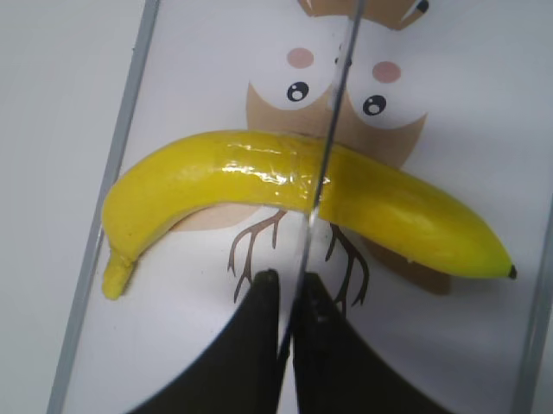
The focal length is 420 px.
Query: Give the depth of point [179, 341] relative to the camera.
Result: 21.9 cm
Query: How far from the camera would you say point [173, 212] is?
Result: 18.8 cm
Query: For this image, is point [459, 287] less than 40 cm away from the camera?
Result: yes
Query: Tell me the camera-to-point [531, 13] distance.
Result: 19.9 cm
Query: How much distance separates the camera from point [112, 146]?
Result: 22.4 cm
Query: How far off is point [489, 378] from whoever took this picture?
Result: 20.1 cm
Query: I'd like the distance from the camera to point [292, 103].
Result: 21.1 cm
